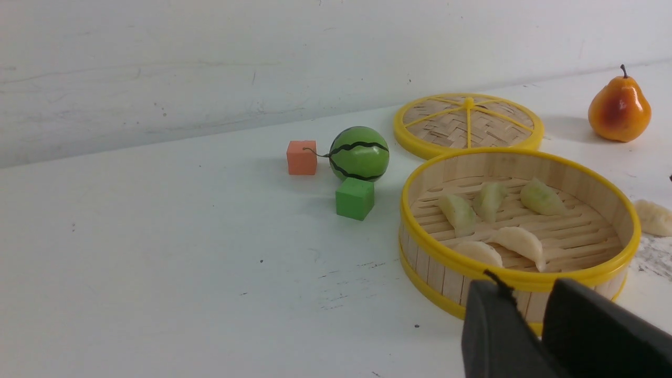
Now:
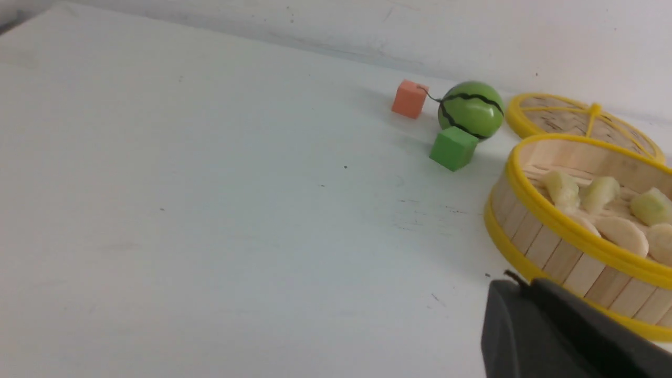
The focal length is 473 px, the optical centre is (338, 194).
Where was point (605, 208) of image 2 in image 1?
[498, 212]
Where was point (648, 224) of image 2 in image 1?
[540, 213]
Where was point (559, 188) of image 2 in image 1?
[452, 212]
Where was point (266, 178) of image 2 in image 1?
[187, 308]
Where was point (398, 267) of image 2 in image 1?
[335, 354]
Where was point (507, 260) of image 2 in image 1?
[430, 301]
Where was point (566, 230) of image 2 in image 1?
[464, 267]
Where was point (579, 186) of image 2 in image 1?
[472, 197]
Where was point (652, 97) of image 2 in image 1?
[517, 63]
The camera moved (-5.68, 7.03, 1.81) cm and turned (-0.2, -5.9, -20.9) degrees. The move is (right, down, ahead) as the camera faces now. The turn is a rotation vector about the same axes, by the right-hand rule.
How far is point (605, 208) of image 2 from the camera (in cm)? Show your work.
In image 1: (498, 212)
Lens distortion: small
Without the rotation = (498, 212) rotated by (0.2, 5.9, 20.9) degrees = (536, 278)
Shift in y = 278 - 208 = 70 px
Pixels from centre = 278 - 194 = 84 px
Depth = (focal length × move down - pixels from centre × move ahead) / shift = (473 × 7.03 - 84 × 1.81) / 70 = (3325.19 - 152.04) / 70 = 3173.15 / 70 = 45.3 cm
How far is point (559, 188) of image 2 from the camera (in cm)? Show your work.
In image 1: (452, 212)
Lens distortion: small
Without the rotation = (452, 212) rotated by (0.2, 5.9, 20.9) degrees = (490, 260)
Shift in y = 260 - 188 = 72 px
Pixels from centre = 260 - 194 = 66 px
Depth = (focal length × move down - pixels from centre × move ahead) / shift = (473 × 7.03 - 66 × 1.81) / 72 = (3325.19 - 119.46) / 72 = 3205.73 / 72 = 44.5 cm
